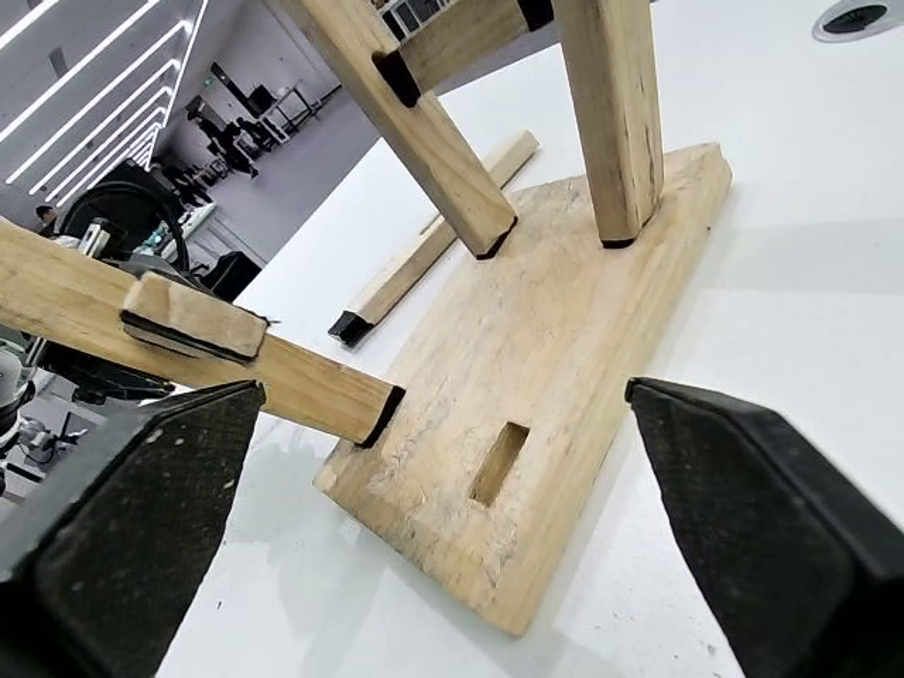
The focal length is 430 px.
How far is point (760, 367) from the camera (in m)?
0.151
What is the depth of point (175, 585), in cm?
6.8
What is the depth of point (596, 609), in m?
0.136
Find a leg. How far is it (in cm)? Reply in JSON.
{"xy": [608, 34], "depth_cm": 14.7}
